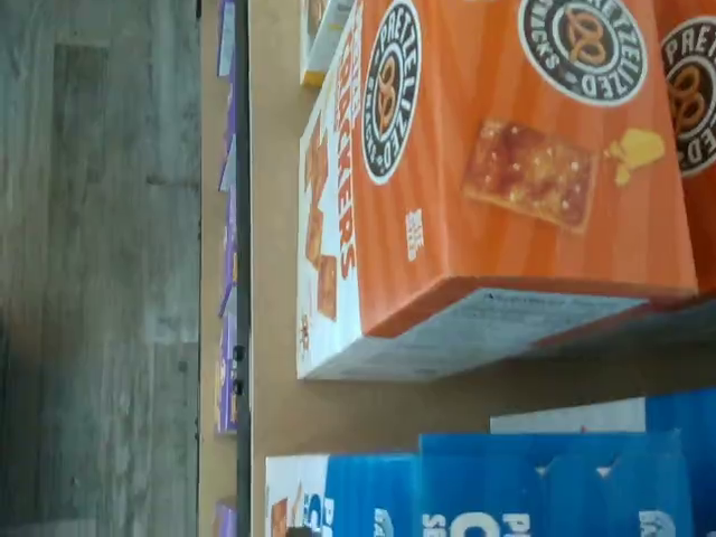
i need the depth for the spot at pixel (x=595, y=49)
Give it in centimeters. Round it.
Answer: About 19cm.
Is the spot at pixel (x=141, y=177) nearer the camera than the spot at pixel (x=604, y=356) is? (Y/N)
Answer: N.
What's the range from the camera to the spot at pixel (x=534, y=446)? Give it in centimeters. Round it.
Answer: About 18cm.
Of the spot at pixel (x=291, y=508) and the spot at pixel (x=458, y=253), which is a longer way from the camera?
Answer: The spot at pixel (x=291, y=508).
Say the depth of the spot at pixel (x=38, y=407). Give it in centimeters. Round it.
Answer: About 97cm.
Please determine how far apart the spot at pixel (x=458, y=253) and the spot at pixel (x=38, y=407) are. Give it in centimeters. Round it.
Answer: About 96cm.
